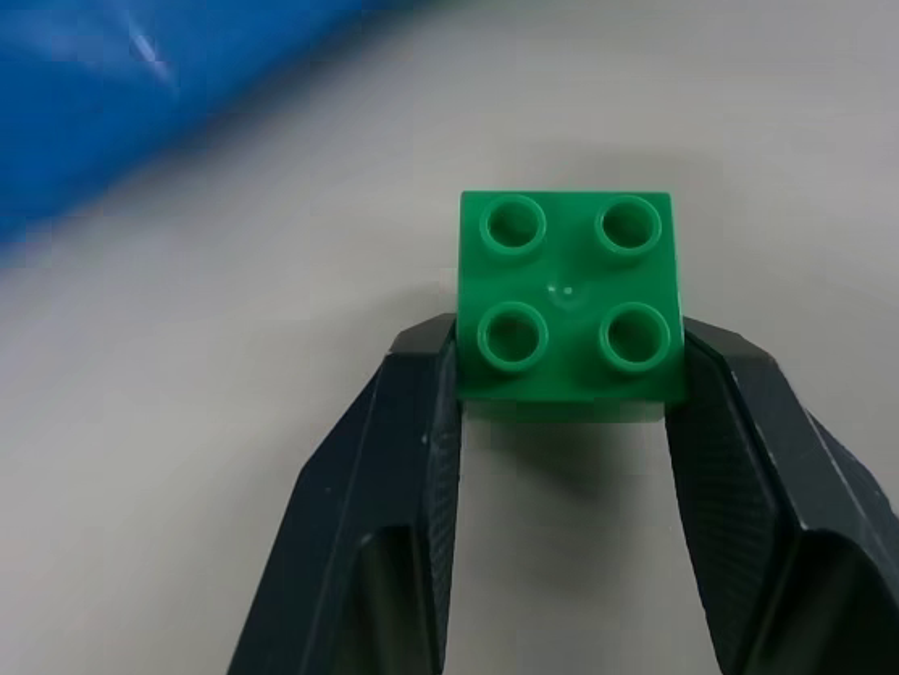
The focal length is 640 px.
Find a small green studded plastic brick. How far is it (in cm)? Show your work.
Position in the image: (568, 317)
Opposite edges: (459, 297), (678, 297)
Apparent size = 678 − 459 = 219 px
Physical size ≈ 3.1 cm
Depth = focal length × physical size / apparent size = 640 × 3.1 / 219 = 9.1 cm
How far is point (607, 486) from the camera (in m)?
0.09
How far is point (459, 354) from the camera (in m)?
0.09
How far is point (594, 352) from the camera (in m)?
0.09
